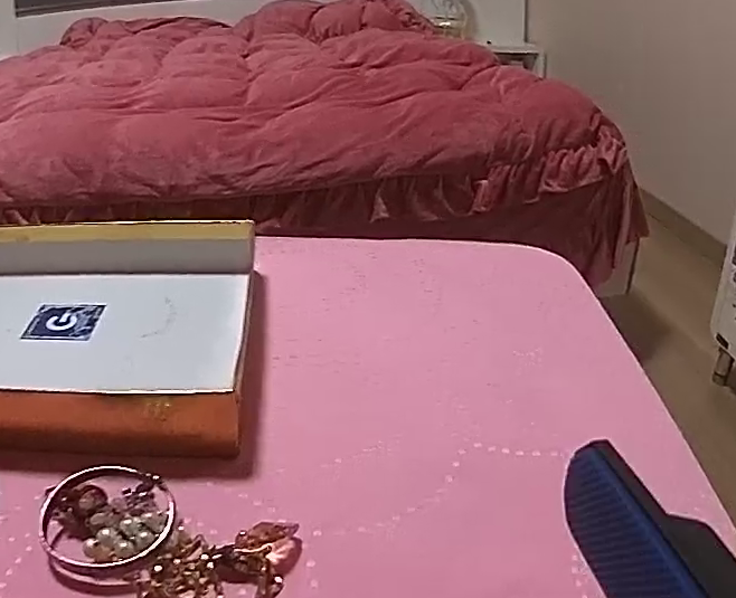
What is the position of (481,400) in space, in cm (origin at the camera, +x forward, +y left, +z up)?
(35.4, -6.0, -5.3)

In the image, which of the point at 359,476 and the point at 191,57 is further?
the point at 191,57

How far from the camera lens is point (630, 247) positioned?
1236mm

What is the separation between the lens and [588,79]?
2.254 metres

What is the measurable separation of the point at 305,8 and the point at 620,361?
2197 millimetres

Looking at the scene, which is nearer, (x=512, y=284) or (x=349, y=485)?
(x=349, y=485)

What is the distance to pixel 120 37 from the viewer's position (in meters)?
2.134

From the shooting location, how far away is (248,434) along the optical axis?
32.4cm

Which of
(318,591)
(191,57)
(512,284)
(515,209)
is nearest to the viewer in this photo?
(318,591)

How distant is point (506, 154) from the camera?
1108mm

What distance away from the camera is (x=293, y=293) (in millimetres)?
457

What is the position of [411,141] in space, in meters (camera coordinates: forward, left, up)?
(1.088, -0.072, 0.252)

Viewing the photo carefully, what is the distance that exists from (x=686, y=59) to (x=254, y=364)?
176.4cm

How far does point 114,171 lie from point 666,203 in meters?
1.572

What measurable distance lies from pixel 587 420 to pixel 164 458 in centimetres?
21.0

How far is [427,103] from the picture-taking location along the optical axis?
114.1cm

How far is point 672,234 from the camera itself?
6.154ft

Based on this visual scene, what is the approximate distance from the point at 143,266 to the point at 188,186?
58.4cm

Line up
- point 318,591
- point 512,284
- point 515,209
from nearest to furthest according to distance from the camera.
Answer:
point 318,591 → point 512,284 → point 515,209

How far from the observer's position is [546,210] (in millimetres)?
1147

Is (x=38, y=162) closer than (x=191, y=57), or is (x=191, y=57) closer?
(x=38, y=162)

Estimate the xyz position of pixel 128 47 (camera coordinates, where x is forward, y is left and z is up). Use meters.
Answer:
(1.872, 0.705, 0.755)

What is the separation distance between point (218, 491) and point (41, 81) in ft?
4.570
